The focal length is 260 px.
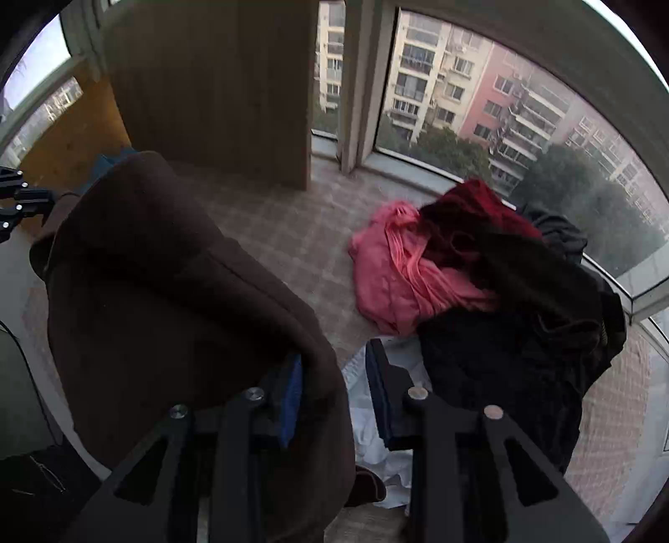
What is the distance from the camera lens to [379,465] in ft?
0.74

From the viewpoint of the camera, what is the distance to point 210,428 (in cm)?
6.4

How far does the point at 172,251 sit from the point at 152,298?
44 mm

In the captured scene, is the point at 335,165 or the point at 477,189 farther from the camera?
the point at 335,165

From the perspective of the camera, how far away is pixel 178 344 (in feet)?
0.50

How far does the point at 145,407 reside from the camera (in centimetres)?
12.1

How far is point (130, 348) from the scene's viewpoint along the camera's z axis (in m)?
0.13

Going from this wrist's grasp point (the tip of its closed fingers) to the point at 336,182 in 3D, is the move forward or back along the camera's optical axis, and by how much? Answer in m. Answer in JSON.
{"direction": "forward", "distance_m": 0.338}

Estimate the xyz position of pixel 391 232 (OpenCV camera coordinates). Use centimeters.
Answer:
(8.9, -6.7, 36.4)

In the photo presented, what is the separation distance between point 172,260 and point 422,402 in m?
0.16

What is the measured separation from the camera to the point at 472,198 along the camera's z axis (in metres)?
0.34

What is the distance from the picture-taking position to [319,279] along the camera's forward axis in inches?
14.99

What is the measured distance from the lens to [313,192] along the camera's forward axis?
45.6 cm

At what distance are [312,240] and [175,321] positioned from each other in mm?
282

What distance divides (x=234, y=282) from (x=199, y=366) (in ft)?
0.21

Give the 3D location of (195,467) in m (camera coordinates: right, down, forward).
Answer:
(-0.040, 0.056, 0.053)

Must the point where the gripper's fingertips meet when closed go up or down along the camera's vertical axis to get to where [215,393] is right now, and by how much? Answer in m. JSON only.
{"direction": "down", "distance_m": 0.037}

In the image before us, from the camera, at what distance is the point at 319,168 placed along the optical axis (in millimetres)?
479

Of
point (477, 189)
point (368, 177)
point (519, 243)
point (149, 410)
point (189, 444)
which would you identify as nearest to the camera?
point (189, 444)

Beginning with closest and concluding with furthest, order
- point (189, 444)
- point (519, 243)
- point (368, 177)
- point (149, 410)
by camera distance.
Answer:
point (189, 444) < point (149, 410) < point (519, 243) < point (368, 177)

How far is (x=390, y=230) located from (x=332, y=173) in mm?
194

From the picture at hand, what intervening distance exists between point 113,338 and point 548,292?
432 millimetres

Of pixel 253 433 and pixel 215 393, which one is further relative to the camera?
pixel 215 393

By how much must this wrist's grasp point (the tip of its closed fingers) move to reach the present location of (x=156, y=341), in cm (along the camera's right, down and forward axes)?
(-12.4, 0.7, 1.8)

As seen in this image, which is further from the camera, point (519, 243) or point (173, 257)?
point (519, 243)

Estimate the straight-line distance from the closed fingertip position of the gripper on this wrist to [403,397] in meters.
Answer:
0.06

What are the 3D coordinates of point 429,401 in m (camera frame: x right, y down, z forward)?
(0.030, 0.037, 0.067)
